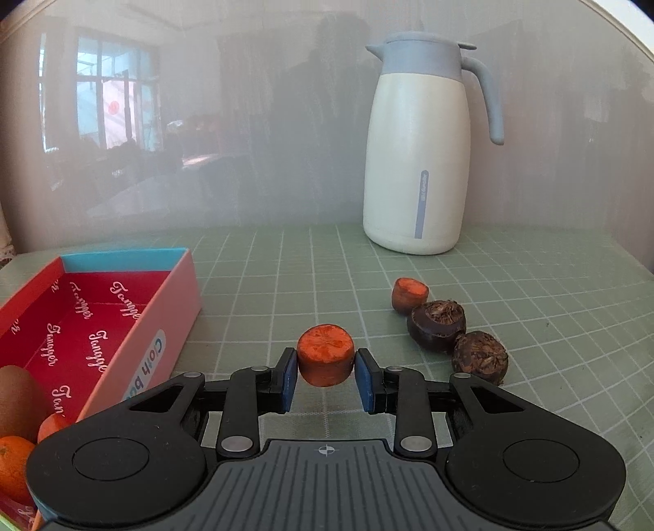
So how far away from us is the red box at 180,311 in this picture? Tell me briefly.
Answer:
I'd estimate 8.1 in.
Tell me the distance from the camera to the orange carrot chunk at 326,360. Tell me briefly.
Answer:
The orange carrot chunk at 326,360 sits about 5.2 in away.
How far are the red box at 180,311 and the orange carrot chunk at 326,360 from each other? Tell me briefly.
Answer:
They're about 5.2 in apart.
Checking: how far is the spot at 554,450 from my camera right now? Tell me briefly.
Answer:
Looks like 1.9 in.
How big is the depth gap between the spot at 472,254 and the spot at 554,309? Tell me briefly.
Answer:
Roughly 4.0 in.
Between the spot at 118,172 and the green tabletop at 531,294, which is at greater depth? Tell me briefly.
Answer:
The spot at 118,172 is more distant.
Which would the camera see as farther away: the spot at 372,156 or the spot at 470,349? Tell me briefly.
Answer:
the spot at 372,156
